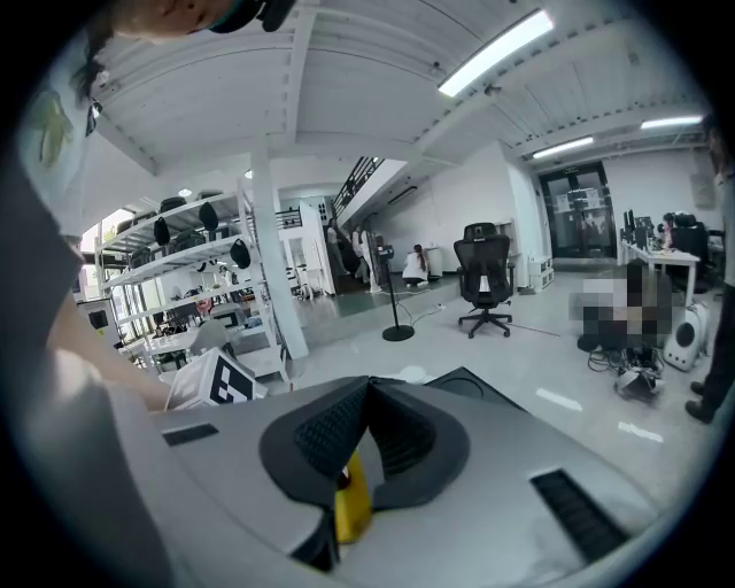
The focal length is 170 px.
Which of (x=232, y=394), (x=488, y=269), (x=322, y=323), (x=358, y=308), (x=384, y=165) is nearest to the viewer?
(x=232, y=394)

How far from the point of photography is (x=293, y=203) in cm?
754.1

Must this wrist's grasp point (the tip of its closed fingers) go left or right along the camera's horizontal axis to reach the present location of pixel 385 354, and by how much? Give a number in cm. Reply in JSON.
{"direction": "right", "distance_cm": 19.1}

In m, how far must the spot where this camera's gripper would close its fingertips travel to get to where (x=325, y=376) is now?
1.780

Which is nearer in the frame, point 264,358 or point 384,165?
point 264,358

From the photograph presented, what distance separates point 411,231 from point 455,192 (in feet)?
6.030

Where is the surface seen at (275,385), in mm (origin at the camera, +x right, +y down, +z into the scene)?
(-974, 996, 1541)

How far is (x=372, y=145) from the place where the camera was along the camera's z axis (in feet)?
7.325

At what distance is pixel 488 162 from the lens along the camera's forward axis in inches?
98.18

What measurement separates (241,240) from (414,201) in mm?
4682

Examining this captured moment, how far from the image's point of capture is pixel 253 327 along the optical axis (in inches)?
60.18

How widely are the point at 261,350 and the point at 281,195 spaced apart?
22.200 ft

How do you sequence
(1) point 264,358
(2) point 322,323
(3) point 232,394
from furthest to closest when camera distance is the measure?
(2) point 322,323 > (1) point 264,358 > (3) point 232,394

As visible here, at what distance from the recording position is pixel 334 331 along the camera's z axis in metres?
2.395

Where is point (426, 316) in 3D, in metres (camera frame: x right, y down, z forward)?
(0.925, 0.427, 2.669)

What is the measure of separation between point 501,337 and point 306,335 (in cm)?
240.8

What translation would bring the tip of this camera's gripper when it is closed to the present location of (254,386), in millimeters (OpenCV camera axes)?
(-118, 53, 49)

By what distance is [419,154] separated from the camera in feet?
8.384

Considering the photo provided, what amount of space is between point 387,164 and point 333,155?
155.3 centimetres

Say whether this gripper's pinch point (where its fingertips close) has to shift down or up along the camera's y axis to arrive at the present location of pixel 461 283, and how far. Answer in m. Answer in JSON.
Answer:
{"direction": "up", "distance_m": 0.134}

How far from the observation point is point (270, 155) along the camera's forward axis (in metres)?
1.773

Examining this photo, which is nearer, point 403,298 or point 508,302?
point 508,302

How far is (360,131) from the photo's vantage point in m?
2.040

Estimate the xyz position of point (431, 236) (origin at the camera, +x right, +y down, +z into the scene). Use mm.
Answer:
(1712, -1472, 4479)

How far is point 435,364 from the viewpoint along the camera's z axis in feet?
4.869

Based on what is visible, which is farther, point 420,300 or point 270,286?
point 420,300

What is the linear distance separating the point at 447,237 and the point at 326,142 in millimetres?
3367
